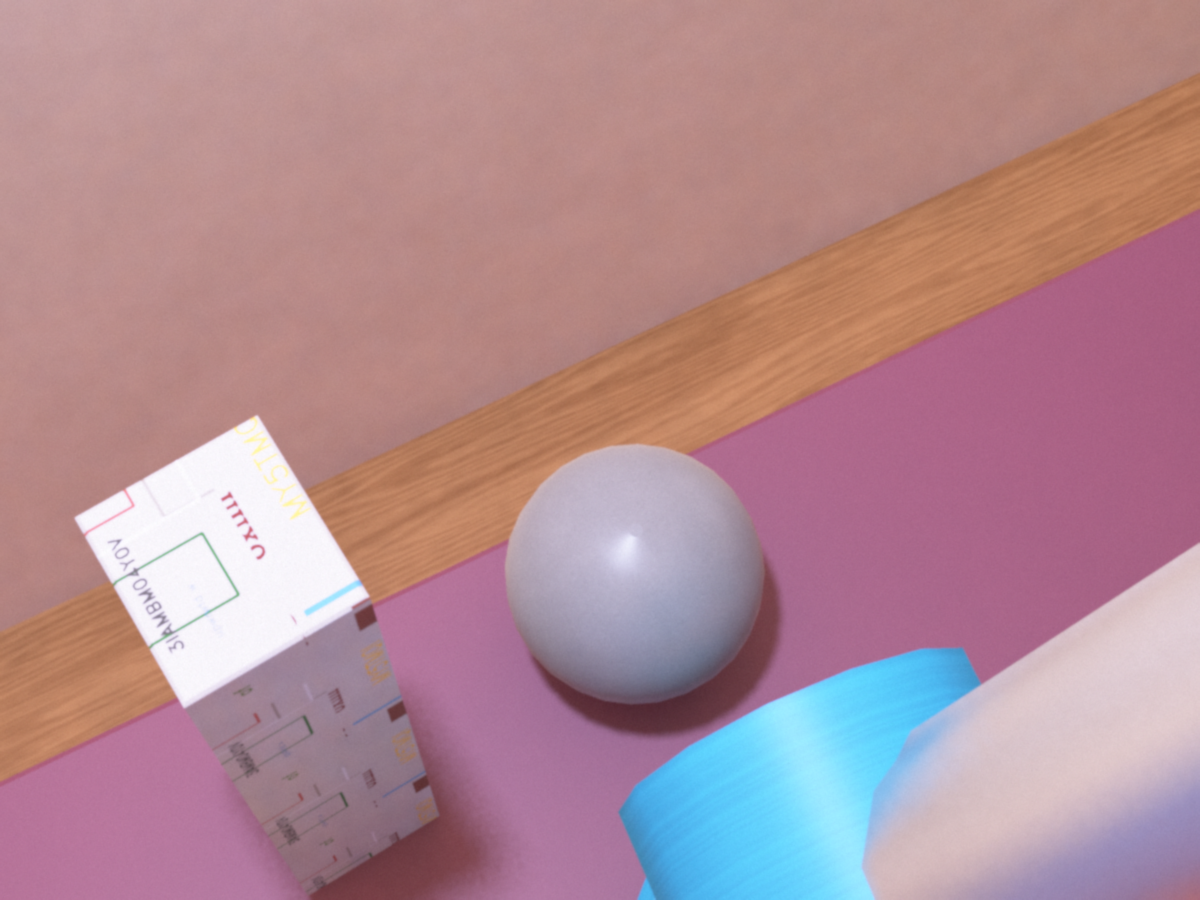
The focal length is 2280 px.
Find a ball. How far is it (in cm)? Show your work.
Position in the image: (634, 574)
Edges: (543, 482), (726, 665)
Span in pixels = √((726 − 543)² + (665 − 482)²) = 259 px
Actual span ≈ 6.5 cm
Depth = focal length × actual span ÷ span in pixels = 2280 × 6.5 ÷ 259 = 57.2 cm
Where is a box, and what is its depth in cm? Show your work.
Position in the image: (269, 649)
Edges: (186, 709), (370, 602)
Span in pixels = √((370 − 186)² + (709 − 602)²) = 213 px
Actual span ≈ 3.9 cm
Depth = focal length × actual span ÷ span in pixels = 2280 × 3.9 ÷ 213 = 41.7 cm
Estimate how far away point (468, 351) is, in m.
1.336
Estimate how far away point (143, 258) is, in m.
1.068
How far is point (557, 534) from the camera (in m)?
0.562
